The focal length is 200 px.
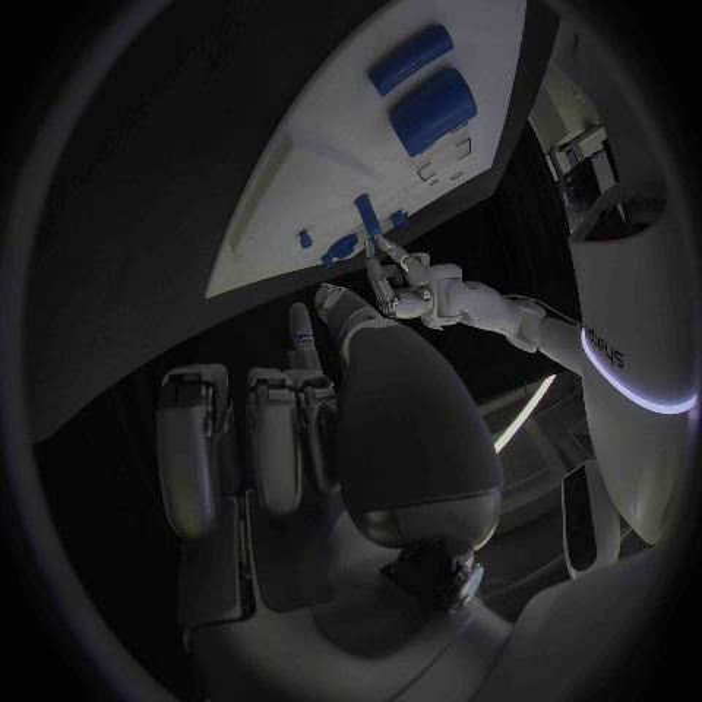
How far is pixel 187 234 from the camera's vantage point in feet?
0.372

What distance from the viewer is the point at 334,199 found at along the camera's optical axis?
0.559 feet

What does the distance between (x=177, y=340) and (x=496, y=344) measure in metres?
1.537

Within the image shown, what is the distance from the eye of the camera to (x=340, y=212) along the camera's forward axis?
0.677 ft

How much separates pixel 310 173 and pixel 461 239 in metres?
1.328

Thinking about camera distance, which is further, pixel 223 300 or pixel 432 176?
pixel 223 300

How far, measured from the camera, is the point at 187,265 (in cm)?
14.5

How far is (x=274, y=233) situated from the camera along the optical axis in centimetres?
16.7

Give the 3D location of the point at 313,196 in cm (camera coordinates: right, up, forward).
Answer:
(-2.8, 10.5, 14.8)

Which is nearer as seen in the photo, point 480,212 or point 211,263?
point 211,263

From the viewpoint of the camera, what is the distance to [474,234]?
1045mm

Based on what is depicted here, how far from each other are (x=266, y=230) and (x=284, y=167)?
0.064 m

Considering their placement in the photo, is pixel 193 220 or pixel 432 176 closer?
pixel 193 220

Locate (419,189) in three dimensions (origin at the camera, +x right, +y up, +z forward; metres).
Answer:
(0.113, 0.200, 0.256)

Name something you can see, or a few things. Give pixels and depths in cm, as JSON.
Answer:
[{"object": "small blue peg", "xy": [363, 215], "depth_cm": 19.5}]

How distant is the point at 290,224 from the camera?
0.169 metres

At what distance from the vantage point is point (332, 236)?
0.276 metres

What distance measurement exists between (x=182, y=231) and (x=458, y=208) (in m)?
0.714
